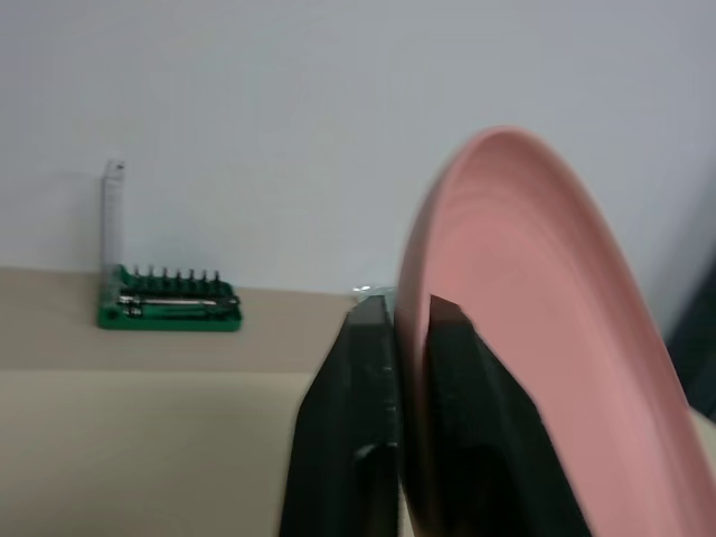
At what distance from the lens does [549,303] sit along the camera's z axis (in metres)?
0.188

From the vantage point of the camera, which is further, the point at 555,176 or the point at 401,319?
the point at 555,176

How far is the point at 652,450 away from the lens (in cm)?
20.7

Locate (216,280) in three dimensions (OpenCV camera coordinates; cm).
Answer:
(-19.2, 1.4, 59.9)

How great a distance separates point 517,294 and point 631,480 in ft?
0.353

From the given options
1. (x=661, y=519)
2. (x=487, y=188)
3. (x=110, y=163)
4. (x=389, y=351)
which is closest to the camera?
(x=389, y=351)

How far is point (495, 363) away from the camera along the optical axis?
0.225ft

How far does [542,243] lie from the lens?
0.617ft

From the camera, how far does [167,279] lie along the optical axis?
1.856ft

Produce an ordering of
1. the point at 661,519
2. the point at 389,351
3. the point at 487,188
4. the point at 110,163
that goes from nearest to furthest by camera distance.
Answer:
the point at 389,351 < the point at 487,188 < the point at 661,519 < the point at 110,163

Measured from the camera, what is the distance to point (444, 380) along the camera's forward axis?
67mm

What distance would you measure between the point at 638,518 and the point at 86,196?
0.584 m

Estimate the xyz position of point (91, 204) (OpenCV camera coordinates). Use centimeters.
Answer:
(-31.8, -7.8, 52.3)

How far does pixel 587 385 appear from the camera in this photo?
20.0 cm

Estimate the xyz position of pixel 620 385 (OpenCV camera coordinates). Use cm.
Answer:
(12.9, 5.7, 21.5)

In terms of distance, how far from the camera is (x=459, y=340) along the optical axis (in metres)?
0.072

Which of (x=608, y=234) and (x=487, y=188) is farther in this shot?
(x=608, y=234)

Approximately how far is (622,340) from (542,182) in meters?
0.101

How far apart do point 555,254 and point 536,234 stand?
1.8cm

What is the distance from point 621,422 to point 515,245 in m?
0.109

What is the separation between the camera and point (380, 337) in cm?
7.1

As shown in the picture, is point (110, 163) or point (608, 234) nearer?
point (608, 234)

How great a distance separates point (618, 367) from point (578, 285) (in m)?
0.049
